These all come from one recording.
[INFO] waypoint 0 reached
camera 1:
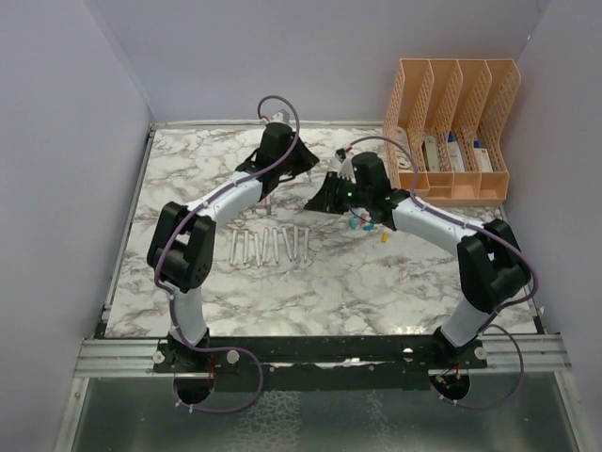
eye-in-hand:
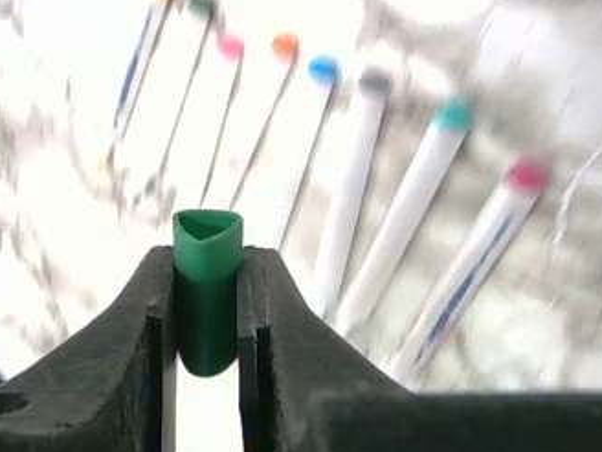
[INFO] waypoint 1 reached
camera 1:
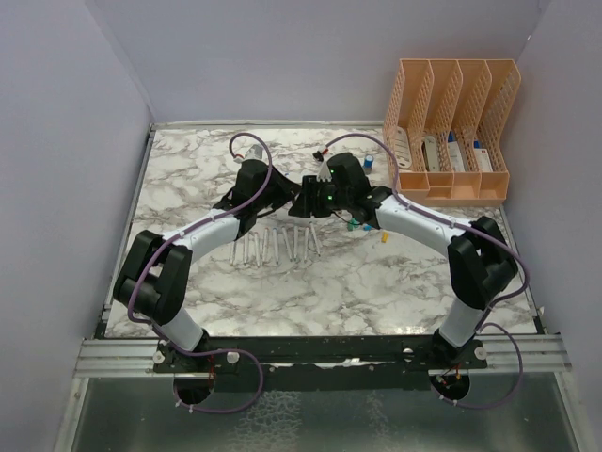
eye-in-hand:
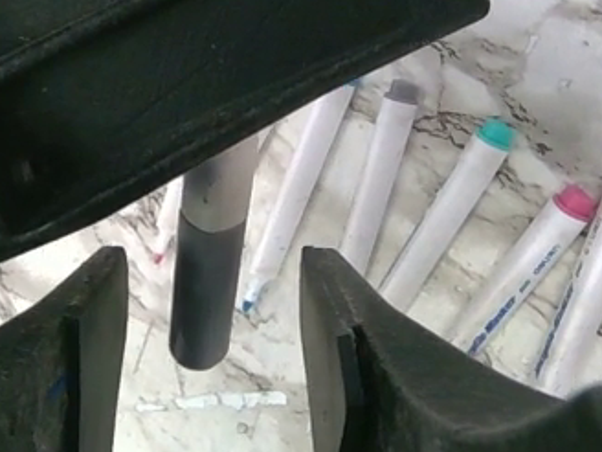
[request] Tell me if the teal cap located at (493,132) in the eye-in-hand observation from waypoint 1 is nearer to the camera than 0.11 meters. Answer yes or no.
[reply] No
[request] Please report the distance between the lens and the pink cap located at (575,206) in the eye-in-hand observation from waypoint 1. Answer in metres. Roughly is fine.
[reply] The camera is 0.23 meters from the pink cap located at (575,206) in the eye-in-hand observation from waypoint 1.
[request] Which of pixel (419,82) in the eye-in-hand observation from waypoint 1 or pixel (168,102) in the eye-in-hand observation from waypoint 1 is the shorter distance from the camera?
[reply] That would be pixel (168,102) in the eye-in-hand observation from waypoint 1.
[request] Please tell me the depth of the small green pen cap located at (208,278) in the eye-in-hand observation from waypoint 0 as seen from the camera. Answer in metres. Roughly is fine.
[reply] 0.13 meters, roughly.
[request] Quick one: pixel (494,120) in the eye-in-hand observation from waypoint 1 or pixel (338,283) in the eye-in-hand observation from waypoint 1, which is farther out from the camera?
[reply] Pixel (494,120) in the eye-in-hand observation from waypoint 1 lies farther out.
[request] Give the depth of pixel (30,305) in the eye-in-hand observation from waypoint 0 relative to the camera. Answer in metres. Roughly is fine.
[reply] I'd estimate 0.46 meters.
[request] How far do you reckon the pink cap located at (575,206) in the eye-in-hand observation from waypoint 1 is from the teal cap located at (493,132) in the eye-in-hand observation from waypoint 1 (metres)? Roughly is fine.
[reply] Approximately 0.03 meters.
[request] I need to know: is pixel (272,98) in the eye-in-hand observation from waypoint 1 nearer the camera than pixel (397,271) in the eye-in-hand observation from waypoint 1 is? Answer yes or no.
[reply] Yes
